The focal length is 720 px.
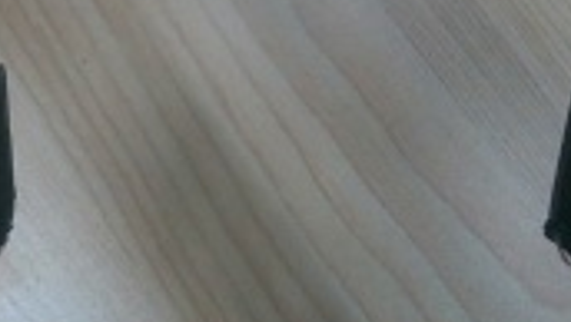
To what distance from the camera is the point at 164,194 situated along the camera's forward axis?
0.170m

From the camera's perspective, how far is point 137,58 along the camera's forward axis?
173 mm

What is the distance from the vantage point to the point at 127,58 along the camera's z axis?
0.172 meters

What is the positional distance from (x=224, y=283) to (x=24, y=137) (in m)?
0.058

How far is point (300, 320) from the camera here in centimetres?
17.2

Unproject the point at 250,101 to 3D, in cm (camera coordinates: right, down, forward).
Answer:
(-0.9, -1.5, 17.5)

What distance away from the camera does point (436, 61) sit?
7.19 inches

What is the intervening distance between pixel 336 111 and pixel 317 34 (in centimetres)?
2.0

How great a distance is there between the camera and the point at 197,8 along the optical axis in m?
0.176

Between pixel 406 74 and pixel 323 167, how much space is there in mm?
31

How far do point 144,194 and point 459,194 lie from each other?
0.075m

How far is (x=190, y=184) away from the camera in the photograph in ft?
0.563

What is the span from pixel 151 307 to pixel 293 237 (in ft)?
0.120

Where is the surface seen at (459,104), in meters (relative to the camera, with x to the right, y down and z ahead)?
(0.042, -0.014, 0.182)

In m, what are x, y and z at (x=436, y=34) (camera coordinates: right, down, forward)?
(0.037, -0.032, 0.183)

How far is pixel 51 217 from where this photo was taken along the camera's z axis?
0.546 feet

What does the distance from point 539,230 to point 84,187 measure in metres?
0.109

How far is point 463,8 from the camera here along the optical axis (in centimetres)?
18.5
